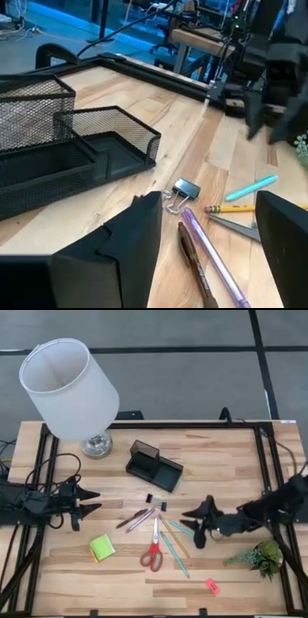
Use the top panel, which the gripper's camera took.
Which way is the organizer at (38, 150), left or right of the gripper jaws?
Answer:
left
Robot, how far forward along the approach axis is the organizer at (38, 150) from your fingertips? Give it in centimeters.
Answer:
20.5
